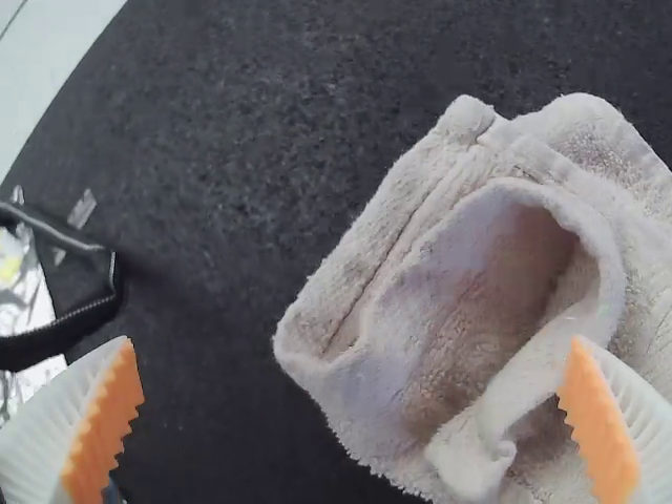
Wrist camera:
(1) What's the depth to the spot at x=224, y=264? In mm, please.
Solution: about 248 millimetres
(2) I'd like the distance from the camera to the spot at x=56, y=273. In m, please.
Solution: about 0.311 metres
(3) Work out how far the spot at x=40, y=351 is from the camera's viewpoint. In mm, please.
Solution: about 188 millimetres
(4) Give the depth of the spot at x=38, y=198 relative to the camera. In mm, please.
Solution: about 339 millimetres
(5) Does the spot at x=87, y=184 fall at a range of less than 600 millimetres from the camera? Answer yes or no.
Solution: yes
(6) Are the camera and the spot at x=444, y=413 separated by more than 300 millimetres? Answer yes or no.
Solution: no
